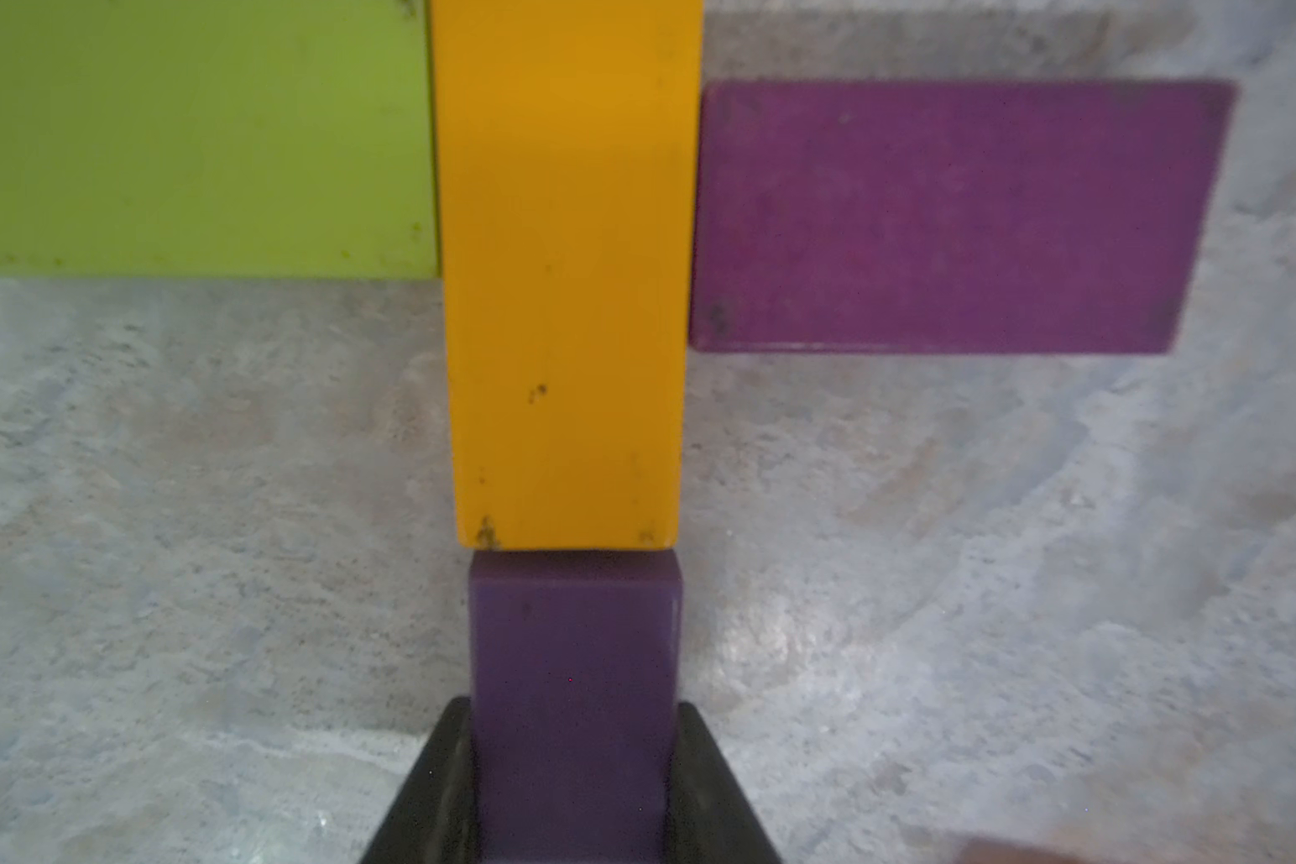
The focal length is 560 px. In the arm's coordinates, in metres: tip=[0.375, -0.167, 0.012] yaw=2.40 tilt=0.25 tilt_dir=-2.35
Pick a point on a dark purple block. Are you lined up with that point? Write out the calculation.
Dark purple block: at (573, 643)
Going straight down, the gripper lands at: (580, 723)
Offset right in the image ≈ -0.001 m
Offset up in the image ≈ 0.025 m
Image right, in the arm's axes = (cos(yaw), sin(yaw)) = (cos(2.40), sin(2.40)) = (-0.737, 0.675)
Image up, in the arm's axes = (-sin(yaw), cos(yaw)) = (-0.675, -0.737)
Move = offset right × image right + offset up × image up = -0.001 × (-0.737, 0.675) + 0.025 × (-0.675, -0.737) = (-0.016, -0.019) m
Target = tip + move = (0.375, -0.167) + (-0.016, -0.019) = (0.359, -0.186) m
Length of the move = √((-0.016)² + (-0.019)²) = 0.025 m
Lined up (within 0.02 m)? 0.025 ≥ 0.02, so no
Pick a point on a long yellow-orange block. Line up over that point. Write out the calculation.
Long yellow-orange block: at (564, 224)
Going straight down, the gripper lands at: (580, 723)
Offset right in the image ≈ -0.002 m
Offset up in the image ≈ 0.075 m
Image right, in the arm's axes = (cos(yaw), sin(yaw)) = (cos(2.40), sin(2.40)) = (-0.737, 0.675)
Image up, in the arm's axes = (-sin(yaw), cos(yaw)) = (-0.675, -0.737)
Move = offset right × image right + offset up × image up = -0.002 × (-0.737, 0.675) + 0.075 × (-0.675, -0.737) = (-0.049, -0.057) m
Target = tip + move = (0.375, -0.167) + (-0.049, -0.057) = (0.326, -0.224) m
Length of the move = √((-0.049)² + (-0.057)²) = 0.075 m
Lined up already (within 0.02 m)? 0.075 ≥ 0.02, so no
